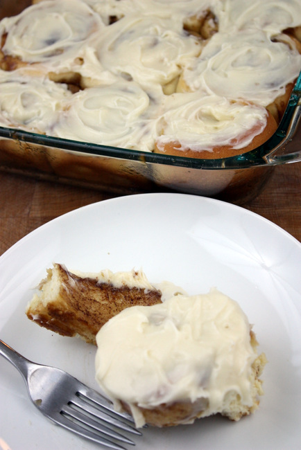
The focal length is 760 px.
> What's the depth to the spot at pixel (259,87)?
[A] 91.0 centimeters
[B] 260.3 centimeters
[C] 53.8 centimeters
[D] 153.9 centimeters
C
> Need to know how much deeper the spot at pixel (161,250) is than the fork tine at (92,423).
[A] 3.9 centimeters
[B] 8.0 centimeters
B
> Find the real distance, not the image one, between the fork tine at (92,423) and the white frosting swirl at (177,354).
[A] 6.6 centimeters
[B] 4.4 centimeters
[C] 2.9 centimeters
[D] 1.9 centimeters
A
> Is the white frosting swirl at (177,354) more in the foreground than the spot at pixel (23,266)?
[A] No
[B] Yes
B
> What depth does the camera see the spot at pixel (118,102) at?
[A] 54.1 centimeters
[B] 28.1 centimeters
A
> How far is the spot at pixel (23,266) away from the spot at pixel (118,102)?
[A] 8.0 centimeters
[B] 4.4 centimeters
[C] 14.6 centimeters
C
